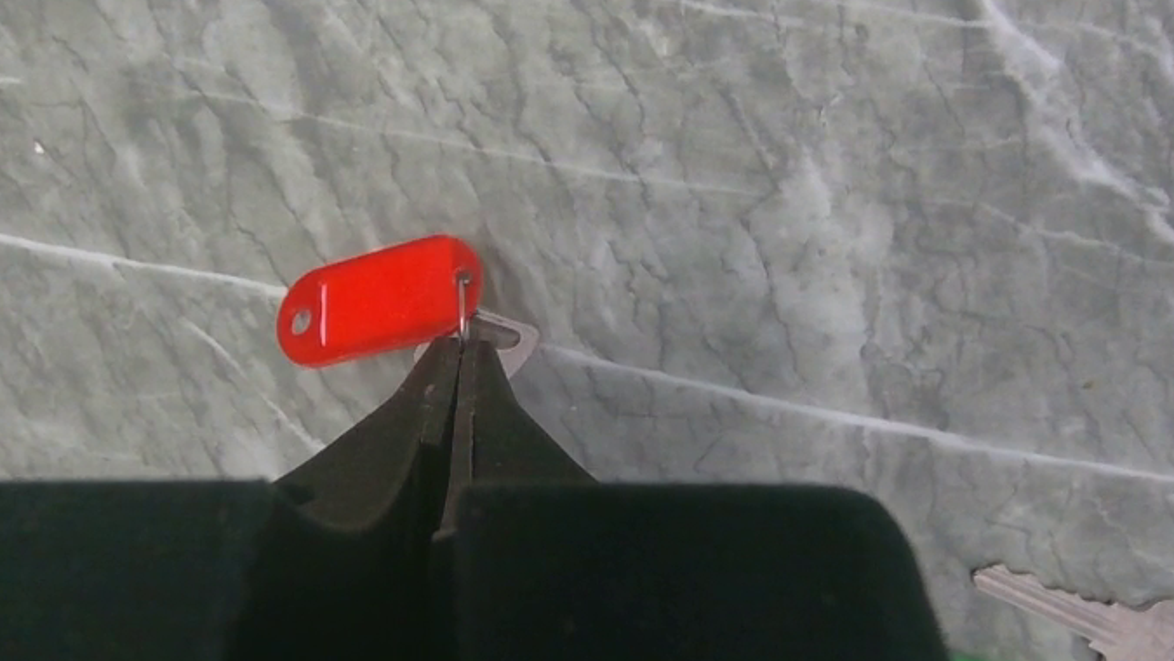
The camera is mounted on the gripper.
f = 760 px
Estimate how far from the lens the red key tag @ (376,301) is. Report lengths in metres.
0.151 metres
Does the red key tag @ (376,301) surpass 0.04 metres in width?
no
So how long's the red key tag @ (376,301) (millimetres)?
46 millimetres
